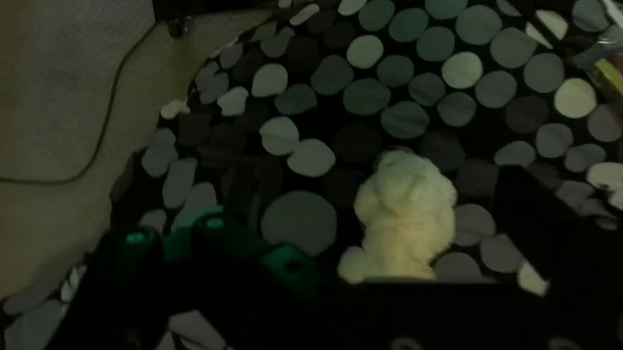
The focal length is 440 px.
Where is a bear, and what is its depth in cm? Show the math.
Pixel: (407, 217)
Opposite edges: (355, 210), (455, 235)
Span in the image = √((455 - 355)² + (235 - 210)²) = 103 px
True span ≈ 10.7 cm
Distance from the camera = focal length · true span / span in the image = 440 · 10.7 / 103 = 45.7 cm
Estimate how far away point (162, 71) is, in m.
1.27
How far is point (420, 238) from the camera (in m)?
0.45
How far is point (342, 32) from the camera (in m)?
0.54
